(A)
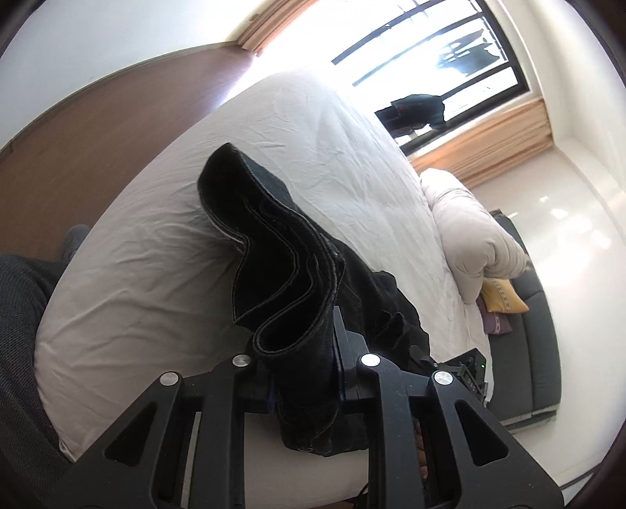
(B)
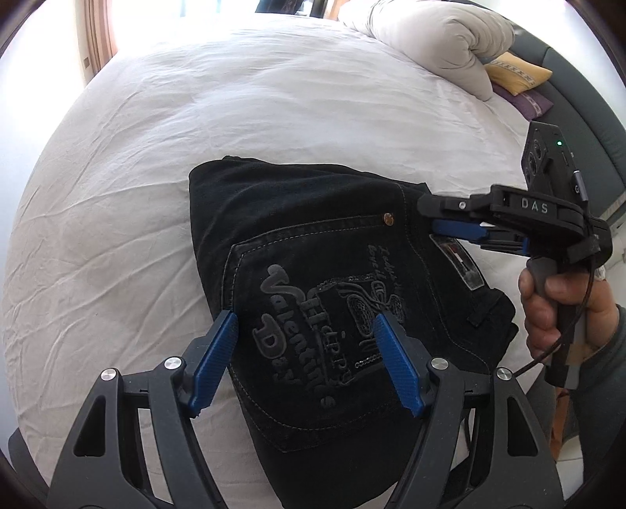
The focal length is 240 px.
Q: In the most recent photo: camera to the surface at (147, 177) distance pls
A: 0.19 m
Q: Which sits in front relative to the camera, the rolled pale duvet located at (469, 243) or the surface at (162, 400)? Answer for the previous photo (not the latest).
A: the surface at (162, 400)
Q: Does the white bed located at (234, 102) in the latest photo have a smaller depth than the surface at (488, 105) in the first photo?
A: yes
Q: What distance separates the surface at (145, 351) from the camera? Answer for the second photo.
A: 0.13 m
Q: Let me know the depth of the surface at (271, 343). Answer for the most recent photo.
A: 0.13 m
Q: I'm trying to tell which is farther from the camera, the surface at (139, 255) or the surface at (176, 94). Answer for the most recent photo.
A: the surface at (176, 94)
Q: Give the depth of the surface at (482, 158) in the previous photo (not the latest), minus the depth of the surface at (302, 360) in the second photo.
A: 2.08 m
